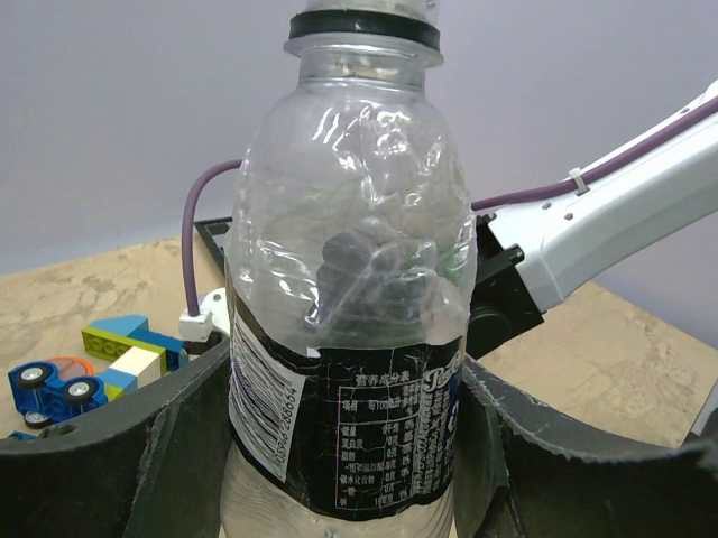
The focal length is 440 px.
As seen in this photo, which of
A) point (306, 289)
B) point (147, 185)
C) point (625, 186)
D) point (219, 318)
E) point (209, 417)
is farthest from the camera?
point (147, 185)

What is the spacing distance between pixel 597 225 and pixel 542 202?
0.126 feet

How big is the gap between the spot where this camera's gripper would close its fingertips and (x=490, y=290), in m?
0.147

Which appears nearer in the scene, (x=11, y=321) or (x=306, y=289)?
(x=306, y=289)

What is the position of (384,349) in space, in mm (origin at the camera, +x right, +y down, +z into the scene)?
(3, 14, 80)

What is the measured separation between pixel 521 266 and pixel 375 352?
20.8 cm

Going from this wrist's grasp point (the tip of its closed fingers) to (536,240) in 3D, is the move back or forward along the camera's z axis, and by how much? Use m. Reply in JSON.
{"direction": "forward", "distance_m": 0.117}

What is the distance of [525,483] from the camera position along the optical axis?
0.212 ft

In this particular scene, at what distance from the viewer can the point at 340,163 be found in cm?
7.8

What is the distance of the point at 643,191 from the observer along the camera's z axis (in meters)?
0.250

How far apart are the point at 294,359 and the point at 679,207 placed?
0.270 m

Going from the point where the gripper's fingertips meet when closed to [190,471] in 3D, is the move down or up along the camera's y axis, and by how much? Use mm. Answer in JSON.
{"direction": "down", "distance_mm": 19}

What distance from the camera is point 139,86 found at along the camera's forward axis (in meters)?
0.606

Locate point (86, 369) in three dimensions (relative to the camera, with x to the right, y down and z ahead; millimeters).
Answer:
(-271, 94, 419)

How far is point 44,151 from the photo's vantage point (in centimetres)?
56.8

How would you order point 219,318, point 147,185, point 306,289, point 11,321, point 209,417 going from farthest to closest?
point 147,185
point 11,321
point 219,318
point 209,417
point 306,289

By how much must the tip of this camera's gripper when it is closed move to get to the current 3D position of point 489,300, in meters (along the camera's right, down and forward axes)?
(0.085, -0.007, 0.123)

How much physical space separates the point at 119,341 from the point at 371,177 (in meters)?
0.478

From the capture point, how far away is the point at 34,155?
1.847 ft

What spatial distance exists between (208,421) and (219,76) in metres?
0.691

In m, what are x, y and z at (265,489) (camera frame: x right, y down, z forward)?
(-0.022, 0.048, 0.095)

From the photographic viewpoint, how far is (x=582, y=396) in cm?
55.2

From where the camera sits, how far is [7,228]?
581mm

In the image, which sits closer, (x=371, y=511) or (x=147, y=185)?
(x=371, y=511)

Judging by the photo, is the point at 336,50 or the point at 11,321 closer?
the point at 336,50

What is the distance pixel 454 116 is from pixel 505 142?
5.42 inches

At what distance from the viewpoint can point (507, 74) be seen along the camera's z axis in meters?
0.841
